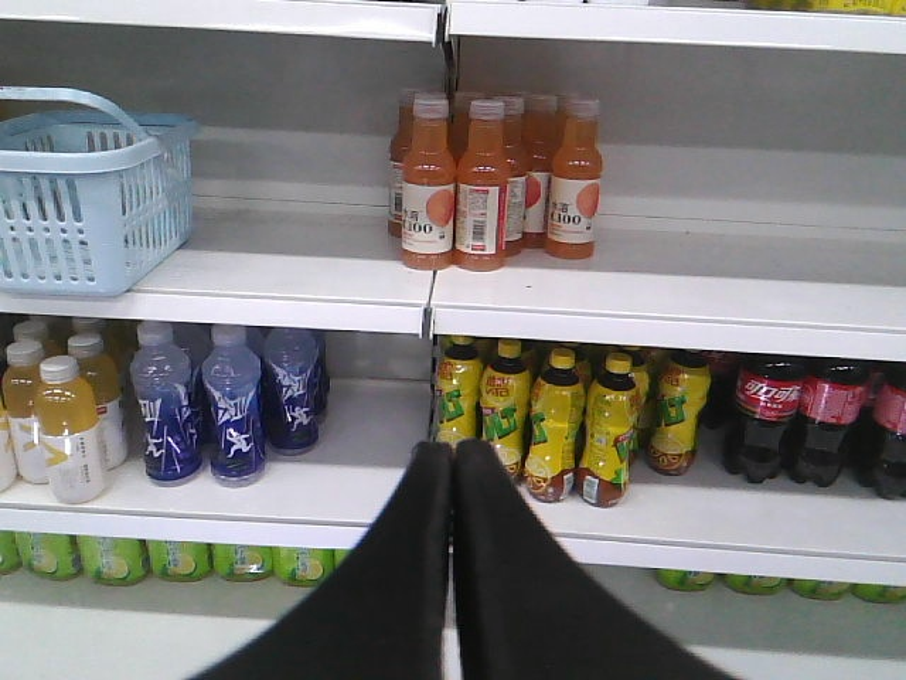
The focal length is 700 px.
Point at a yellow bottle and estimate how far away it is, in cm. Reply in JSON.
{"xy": [87, 346], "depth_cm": 88.4}
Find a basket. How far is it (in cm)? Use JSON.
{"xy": [95, 184], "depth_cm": 67.8}
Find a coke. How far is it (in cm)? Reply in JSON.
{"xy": [769, 386], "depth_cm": 92.3}
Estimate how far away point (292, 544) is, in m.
0.883
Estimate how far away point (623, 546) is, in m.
0.863
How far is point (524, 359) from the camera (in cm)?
89.8
